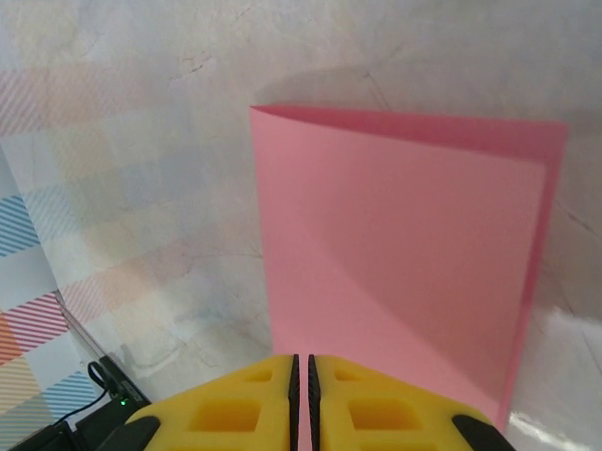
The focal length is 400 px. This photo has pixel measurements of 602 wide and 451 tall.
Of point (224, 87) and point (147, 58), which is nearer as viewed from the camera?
point (224, 87)

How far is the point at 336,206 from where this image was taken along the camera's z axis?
12.7cm

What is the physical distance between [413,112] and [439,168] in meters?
0.01

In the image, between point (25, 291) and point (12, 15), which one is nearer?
point (12, 15)

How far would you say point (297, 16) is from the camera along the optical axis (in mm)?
112

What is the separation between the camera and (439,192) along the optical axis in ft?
0.33

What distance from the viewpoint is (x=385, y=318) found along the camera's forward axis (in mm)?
131

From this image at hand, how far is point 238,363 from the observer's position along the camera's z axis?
22.8 centimetres

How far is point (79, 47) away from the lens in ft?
0.74

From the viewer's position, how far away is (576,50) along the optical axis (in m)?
0.07

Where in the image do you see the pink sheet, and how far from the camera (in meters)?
[401,254], 0.116 meters

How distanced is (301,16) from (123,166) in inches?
6.83

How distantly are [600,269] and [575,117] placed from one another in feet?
0.10

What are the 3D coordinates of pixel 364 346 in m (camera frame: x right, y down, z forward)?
(0.023, 0.044, 0.144)

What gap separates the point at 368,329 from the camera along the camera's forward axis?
0.14m

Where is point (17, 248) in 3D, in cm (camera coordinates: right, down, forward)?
(-44.5, 3.5, 60.9)

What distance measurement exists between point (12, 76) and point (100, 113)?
194mm
